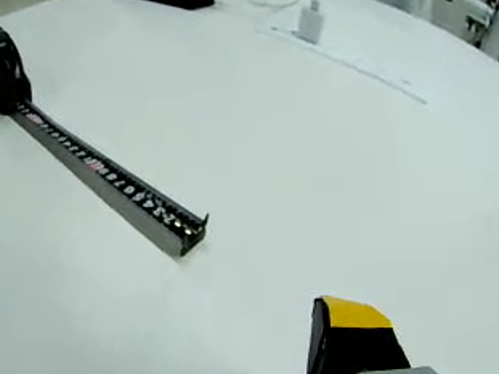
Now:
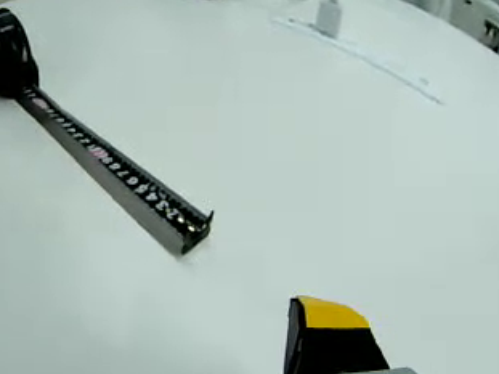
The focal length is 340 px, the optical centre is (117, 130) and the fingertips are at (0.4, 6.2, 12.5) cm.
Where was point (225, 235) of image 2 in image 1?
[220, 236]
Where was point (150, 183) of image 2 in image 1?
[146, 191]
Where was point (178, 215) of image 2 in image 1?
[175, 220]
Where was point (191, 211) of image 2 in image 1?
[187, 215]
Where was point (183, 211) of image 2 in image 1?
[179, 215]
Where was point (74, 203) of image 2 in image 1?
[69, 211]
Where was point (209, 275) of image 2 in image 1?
[207, 275]
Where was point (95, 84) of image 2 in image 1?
[87, 97]
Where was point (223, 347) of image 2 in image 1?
[228, 343]
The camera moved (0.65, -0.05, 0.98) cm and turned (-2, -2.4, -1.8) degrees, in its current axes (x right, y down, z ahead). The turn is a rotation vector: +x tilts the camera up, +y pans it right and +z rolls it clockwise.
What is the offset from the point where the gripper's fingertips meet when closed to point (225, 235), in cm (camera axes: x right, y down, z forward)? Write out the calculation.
Same point in image 1: (220, 236)
Lens distortion: too large to triangulate
Estimated depth ≈ 19.3 cm
Right of the camera ≈ 6.5 cm
Down from the camera ≈ 6.4 cm
From the fingertips = (right, down, depth) − fingertips = (6.5, 6.4, 19.3) − (0.4, 6.2, 12.5) = (6.1, 0.2, 6.8) cm
Between the fingers? no
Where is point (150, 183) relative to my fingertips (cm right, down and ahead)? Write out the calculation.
Same point in image 1: (146, 191)
Lens distortion: small
Without the rotation = (146, 191) rotated by (2, 2.4, 1.8) degrees = (158, 180)
Shift in x = 158 − 150 = 8 px, too small to triangulate
Estimated depth ≈ 22.6 cm
Right of the camera = (x − centre x) × depth / focal length = (150 − 117) × 22.6 / 340 = 2.2 cm
Down from the camera = (y − centre y) × depth / focal length = (183 − 130) × 22.6 / 340 = 3.5 cm
From the fingertips = (right, down, depth) − fingertips = (2.2, 3.5, 22.6) − (0.4, 6.2, 12.5) = (1.8, -2.7, 10.1) cm
Between the fingers? no
